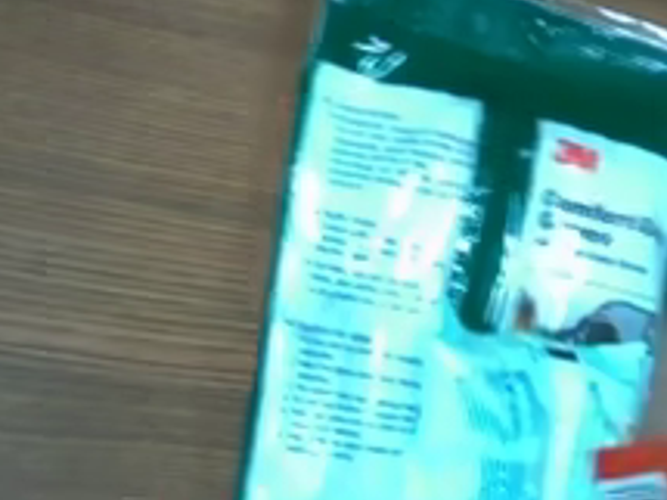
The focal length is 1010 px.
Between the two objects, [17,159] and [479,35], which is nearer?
[17,159]

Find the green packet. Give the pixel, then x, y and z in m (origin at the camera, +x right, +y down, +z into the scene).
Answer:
[457,417], at (0.035, 0.047, 0.274)

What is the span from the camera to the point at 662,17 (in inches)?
13.68

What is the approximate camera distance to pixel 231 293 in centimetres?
30.7

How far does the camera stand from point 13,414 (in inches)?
11.43

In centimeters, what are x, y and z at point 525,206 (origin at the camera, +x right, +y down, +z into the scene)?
(6.1, -1.3, 31.4)

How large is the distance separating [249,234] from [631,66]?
0.137 meters

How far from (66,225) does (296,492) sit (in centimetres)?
10.0

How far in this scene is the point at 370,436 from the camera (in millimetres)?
297

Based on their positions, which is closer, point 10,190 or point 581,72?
point 10,190

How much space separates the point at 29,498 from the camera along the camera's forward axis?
289 mm

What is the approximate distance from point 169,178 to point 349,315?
0.216 feet

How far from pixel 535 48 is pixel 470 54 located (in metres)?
0.022

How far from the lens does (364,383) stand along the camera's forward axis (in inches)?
11.75

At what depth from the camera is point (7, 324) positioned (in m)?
0.293

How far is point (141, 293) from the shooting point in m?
0.301

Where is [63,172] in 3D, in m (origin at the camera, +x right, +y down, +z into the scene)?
(-0.075, -0.021, 0.301)

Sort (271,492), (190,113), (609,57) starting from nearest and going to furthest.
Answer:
1. (271,492)
2. (190,113)
3. (609,57)
